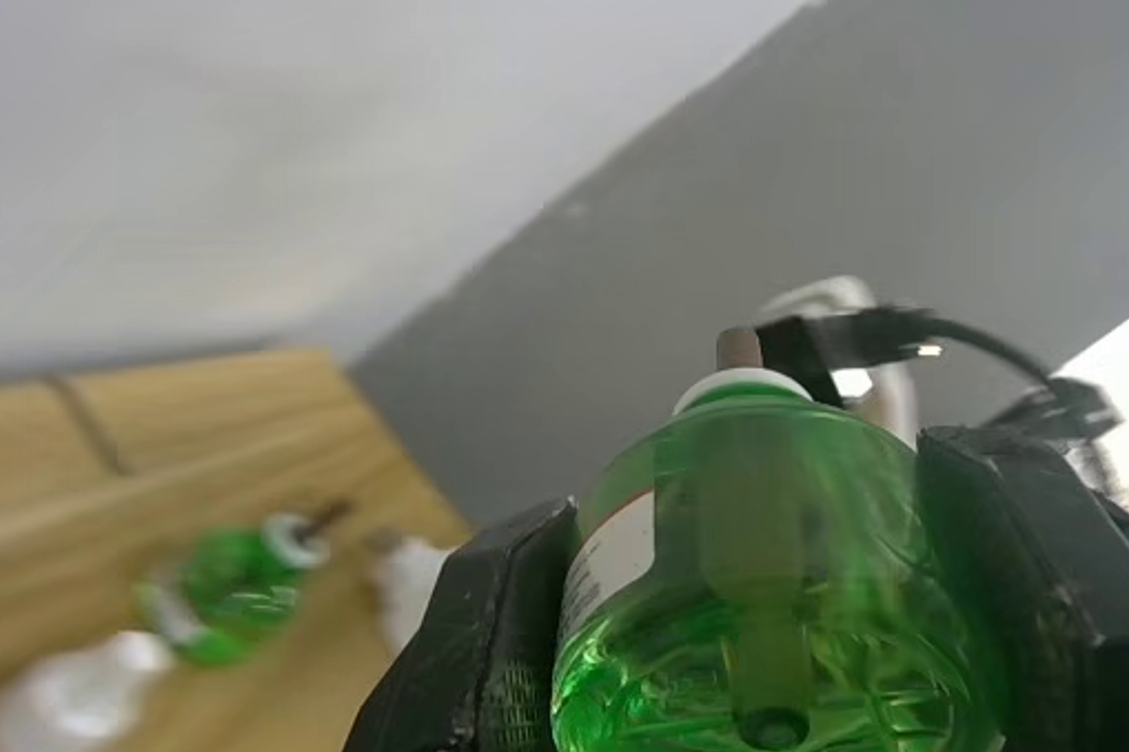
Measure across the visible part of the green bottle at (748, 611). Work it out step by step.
Actual size ≈ 3.6 cm
Endpoints: (560, 637), (946, 585)
Size in the image = √((946 − 560)² + (637 − 585)²) = 389 px
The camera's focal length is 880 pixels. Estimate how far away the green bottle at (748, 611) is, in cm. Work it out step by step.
Depth = focal length × actual size / size in the image = 880 × 3.6 / 389 = 8.1 cm
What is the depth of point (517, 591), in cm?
8.2
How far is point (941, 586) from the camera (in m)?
0.080
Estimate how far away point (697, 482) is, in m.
0.087
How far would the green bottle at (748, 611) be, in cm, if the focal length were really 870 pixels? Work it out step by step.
Depth = focal length × actual size / size in the image = 870 × 3.6 / 389 = 8.1 cm
